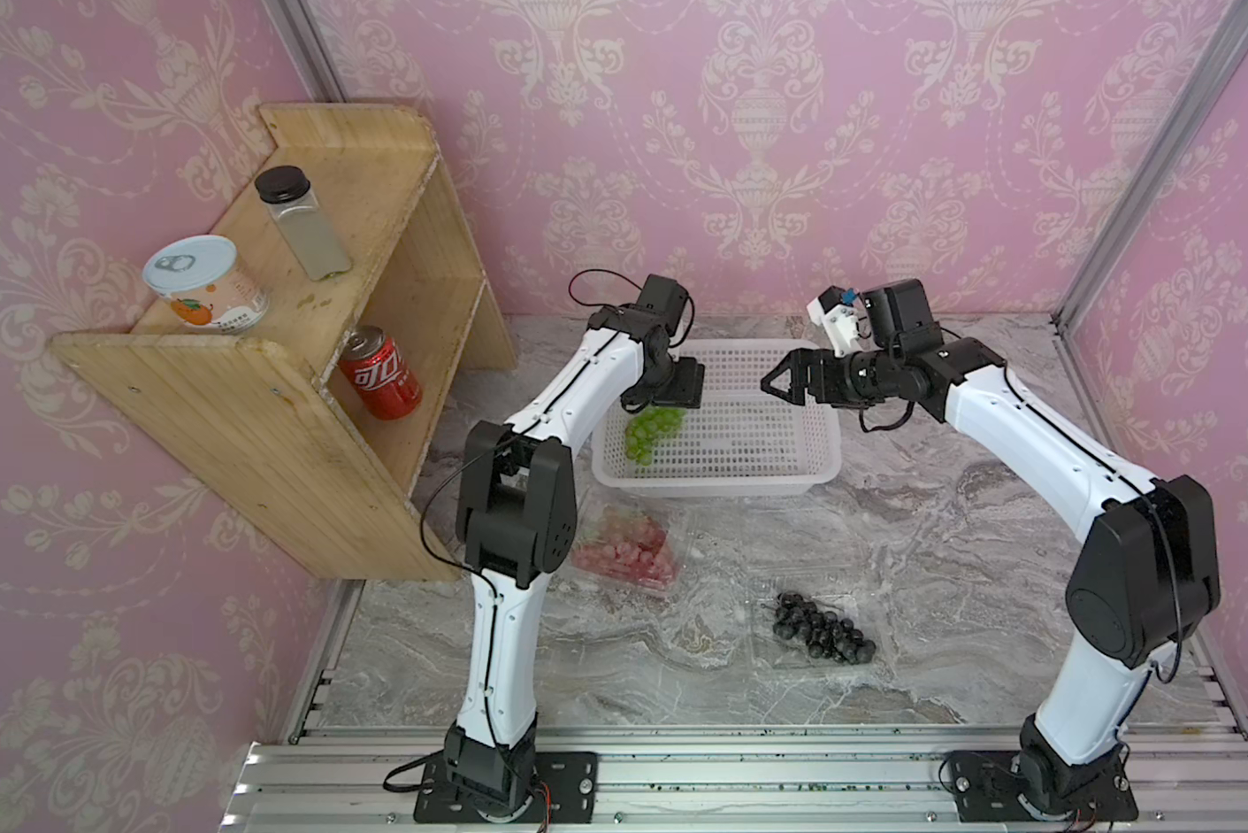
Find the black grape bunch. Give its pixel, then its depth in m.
(825, 635), 0.835 m
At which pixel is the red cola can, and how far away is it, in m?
(388, 389), 0.774 m
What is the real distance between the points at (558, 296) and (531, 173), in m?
0.268
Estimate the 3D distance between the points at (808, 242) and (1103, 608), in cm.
75.9
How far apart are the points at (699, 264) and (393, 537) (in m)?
0.654
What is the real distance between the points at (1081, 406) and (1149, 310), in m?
0.185
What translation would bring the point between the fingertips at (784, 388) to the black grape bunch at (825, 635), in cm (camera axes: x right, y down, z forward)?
4.9, 31.3, -3.0
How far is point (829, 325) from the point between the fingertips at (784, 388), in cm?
10.9
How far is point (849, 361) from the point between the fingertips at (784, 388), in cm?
12.1
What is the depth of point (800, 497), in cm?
99.6
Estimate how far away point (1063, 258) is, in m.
1.165
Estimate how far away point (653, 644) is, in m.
0.860
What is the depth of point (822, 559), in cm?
93.4
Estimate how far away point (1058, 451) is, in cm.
53.6
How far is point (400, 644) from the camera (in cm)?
86.5
